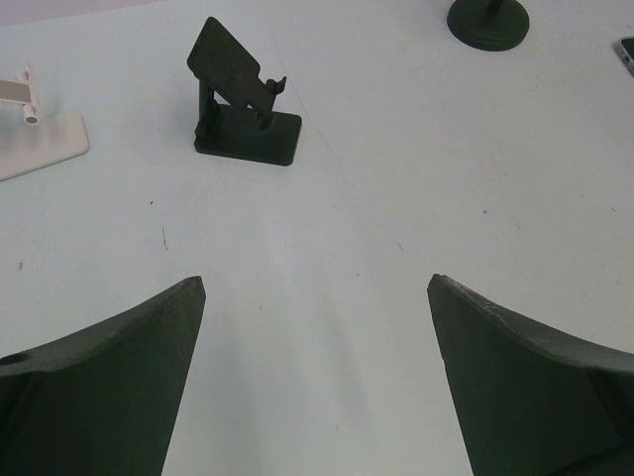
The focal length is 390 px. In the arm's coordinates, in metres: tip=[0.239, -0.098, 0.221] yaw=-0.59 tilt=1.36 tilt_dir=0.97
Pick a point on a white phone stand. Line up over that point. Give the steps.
White phone stand: pixel (47, 141)
Going straight down, the gripper lands at: (315, 372)
Gap right in the image ≈ -0.303 m
Gap up in the image ≈ 0.248 m
Image right, in the arm's axes = (cos(yaw), sin(yaw)) = (cos(-0.59), sin(-0.59)) = (0.831, -0.556)
Image up, in the arm's axes = (-sin(yaw), cos(yaw)) = (0.556, 0.831)
Move = gap right × image right + gap up × image up = -0.303 × (0.831, -0.556) + 0.248 × (0.556, 0.831) = (-0.114, 0.375) m
Target = tip + move = (0.239, -0.098) + (-0.114, 0.375) = (0.125, 0.277) m
Distance to move = √((-0.114)² + 0.375²) = 0.392 m
Lined up before the move (within 0.02 m)? 0.392 ≥ 0.02, so no
